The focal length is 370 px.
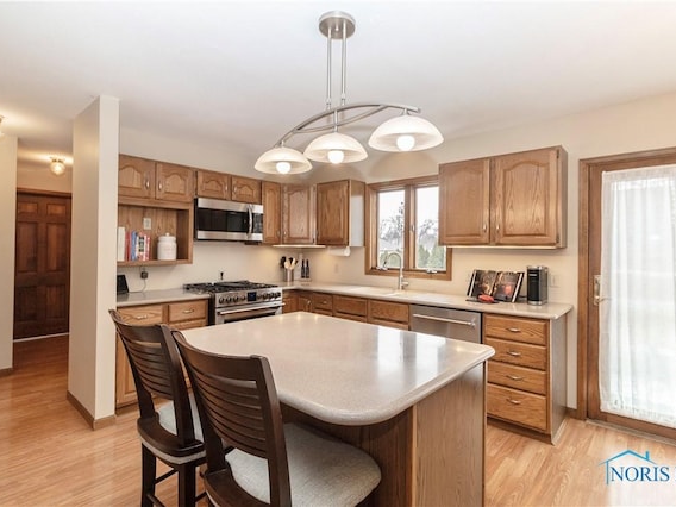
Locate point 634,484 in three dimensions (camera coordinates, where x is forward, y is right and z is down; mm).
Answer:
(2145, 1754, 1366)

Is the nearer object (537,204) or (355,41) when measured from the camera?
(355,41)

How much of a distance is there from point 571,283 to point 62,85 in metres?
4.16

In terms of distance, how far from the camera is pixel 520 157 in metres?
2.98

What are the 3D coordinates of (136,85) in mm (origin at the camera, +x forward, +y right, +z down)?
(2688, -1416, -1186)

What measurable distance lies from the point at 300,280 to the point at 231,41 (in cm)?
335

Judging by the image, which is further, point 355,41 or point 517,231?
point 517,231

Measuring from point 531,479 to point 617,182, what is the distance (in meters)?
2.24

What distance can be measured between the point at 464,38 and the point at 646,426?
3.00m

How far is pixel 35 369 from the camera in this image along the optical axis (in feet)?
13.9

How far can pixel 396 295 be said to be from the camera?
11.7ft

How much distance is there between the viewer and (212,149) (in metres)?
4.35

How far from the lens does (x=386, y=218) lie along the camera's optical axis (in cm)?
448

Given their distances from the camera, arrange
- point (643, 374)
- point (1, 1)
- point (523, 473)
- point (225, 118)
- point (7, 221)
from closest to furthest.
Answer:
1. point (1, 1)
2. point (523, 473)
3. point (643, 374)
4. point (225, 118)
5. point (7, 221)

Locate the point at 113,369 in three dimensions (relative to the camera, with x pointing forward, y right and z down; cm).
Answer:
(295, -172, 89)

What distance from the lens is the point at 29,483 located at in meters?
2.21

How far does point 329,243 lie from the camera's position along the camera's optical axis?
450cm

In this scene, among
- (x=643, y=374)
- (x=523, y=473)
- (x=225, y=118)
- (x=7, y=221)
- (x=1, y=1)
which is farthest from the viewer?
(x=7, y=221)

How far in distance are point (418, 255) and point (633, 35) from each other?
2.60 m

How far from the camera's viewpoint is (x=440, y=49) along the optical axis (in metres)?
2.10

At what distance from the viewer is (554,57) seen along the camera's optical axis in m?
2.14

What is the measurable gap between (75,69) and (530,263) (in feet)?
12.1

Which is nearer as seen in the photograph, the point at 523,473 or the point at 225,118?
the point at 523,473
